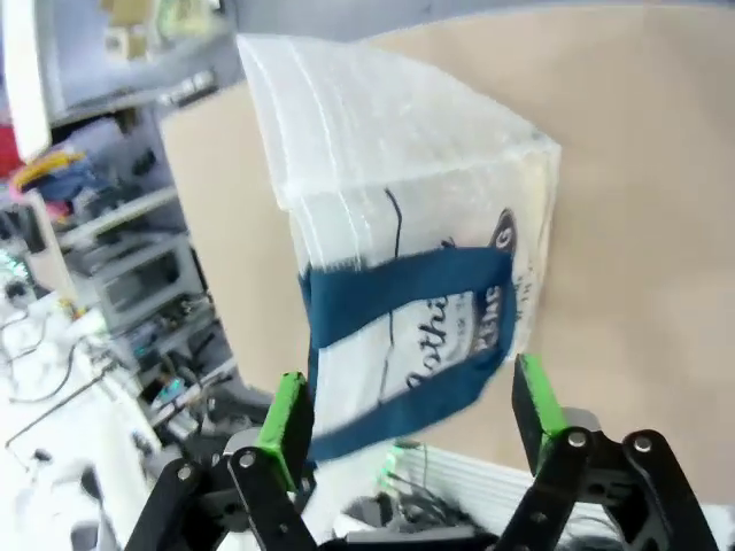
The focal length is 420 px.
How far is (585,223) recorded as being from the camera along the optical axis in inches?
14.64

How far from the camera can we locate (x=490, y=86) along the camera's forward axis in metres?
0.377

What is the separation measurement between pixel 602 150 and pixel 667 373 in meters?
0.247

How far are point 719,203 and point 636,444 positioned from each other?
341 millimetres

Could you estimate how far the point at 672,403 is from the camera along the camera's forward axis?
14.36 inches

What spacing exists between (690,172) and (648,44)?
0.402ft

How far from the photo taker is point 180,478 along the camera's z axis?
0.090 metres

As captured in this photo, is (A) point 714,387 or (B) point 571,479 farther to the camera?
(A) point 714,387

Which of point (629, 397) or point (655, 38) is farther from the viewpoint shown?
point (629, 397)

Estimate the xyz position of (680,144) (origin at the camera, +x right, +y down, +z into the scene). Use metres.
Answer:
(0.287, -0.129, 0.282)

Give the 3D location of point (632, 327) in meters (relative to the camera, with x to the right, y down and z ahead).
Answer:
(0.284, 0.042, 0.374)

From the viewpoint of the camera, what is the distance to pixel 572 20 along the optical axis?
0.972ft

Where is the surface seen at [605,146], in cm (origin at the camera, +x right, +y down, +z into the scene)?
(22.9, -13.2, 33.0)

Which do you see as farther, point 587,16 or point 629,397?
point 629,397

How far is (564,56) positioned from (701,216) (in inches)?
7.75

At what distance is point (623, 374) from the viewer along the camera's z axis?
0.396 m

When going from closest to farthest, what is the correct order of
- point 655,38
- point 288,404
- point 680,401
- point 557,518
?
point 557,518 < point 288,404 < point 655,38 < point 680,401

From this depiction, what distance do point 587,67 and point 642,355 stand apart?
29.8cm

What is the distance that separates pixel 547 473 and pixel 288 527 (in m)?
0.058

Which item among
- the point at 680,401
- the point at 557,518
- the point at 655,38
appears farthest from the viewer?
the point at 680,401

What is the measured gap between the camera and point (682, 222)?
1.005ft

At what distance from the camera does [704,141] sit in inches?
10.43

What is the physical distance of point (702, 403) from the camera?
1.115 ft
